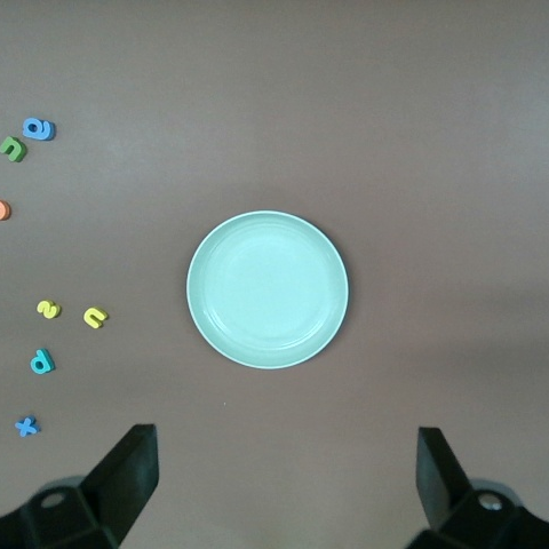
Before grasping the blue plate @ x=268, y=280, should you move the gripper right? no
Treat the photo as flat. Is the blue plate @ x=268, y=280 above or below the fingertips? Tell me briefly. The blue plate @ x=268, y=280 appears above the fingertips in the photo.
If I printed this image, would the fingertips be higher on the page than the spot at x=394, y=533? Yes.
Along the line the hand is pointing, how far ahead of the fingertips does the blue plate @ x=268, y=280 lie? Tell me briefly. To be level with the blue plate @ x=268, y=280, the gripper must still advance 40.4cm.
